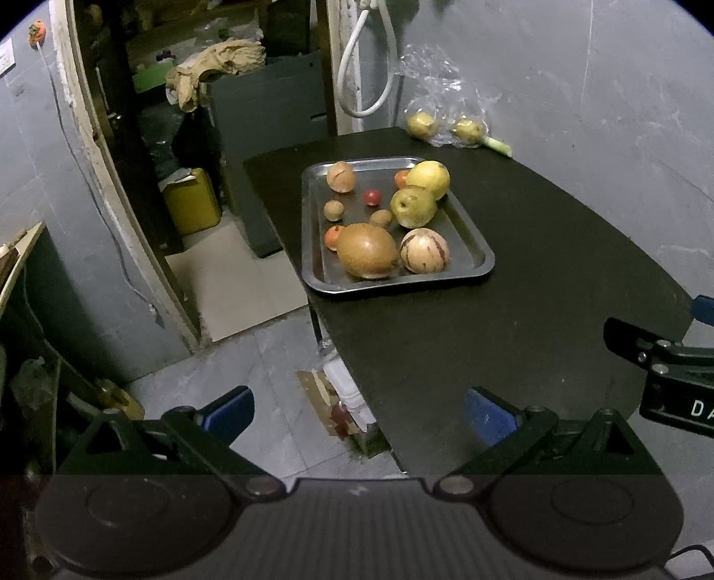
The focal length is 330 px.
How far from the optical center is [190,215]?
1598 mm

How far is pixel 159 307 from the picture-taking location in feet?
3.172

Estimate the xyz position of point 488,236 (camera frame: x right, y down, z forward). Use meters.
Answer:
(0.160, -0.091, 0.385)

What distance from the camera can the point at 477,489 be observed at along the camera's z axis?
2.25 inches

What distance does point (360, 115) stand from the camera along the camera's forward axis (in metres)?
0.762

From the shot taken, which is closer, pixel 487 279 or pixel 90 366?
pixel 487 279

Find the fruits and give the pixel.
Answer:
(368, 250)

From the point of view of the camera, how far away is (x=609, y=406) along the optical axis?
0.743 feet

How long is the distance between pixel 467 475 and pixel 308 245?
1.063ft

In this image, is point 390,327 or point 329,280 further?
point 329,280

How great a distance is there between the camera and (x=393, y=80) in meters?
0.729

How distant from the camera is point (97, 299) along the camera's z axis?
80.6cm

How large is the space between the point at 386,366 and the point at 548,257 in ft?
0.835

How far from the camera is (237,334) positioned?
48.66 inches

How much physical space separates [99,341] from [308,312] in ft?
2.714

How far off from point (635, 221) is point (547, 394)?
361 mm

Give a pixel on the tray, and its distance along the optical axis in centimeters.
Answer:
(484, 260), 33.4 centimeters

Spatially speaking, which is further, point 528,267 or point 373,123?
point 373,123

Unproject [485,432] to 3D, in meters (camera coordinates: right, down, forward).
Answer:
(0.048, 0.047, 0.114)
